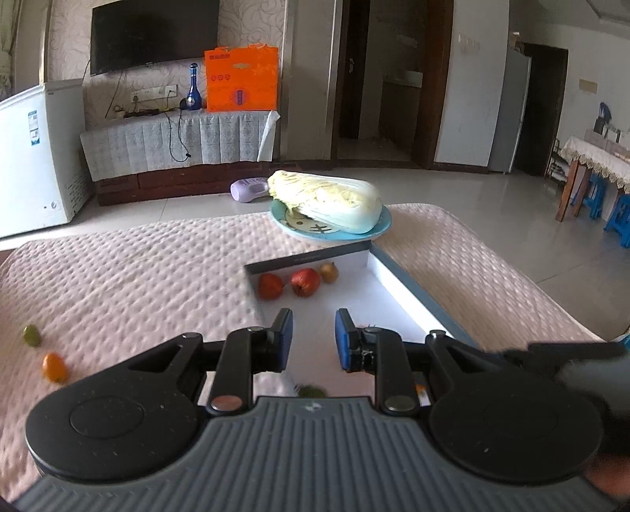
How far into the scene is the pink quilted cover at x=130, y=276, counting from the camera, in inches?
13.9
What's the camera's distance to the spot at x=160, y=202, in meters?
1.595
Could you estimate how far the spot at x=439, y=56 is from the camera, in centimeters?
197.9
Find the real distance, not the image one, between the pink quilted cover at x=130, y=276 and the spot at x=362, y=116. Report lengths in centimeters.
341.8
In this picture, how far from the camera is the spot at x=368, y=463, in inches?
1.6
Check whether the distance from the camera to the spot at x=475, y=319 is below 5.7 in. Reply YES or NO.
NO
